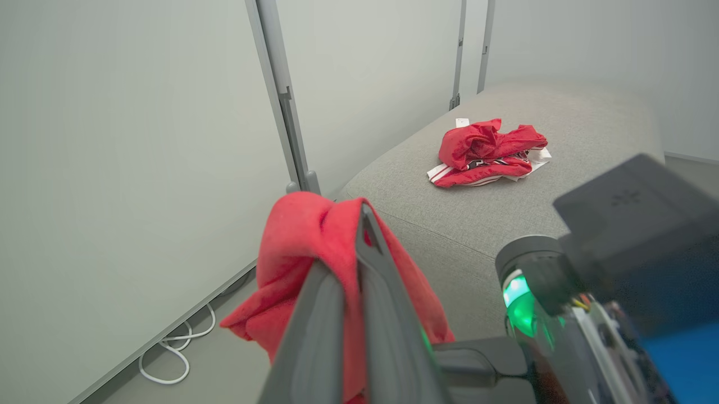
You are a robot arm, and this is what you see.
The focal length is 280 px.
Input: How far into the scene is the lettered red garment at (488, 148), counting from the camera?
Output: 45.1 centimeters.
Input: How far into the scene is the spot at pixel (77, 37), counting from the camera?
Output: 38.3 centimeters.
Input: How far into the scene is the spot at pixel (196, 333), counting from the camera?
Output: 68.9 centimeters.
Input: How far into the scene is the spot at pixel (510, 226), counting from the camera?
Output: 40.2 centimeters.
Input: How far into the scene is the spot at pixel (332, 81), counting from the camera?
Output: 80.7 centimeters.
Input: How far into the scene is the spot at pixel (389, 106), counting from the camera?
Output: 107.3 centimeters.
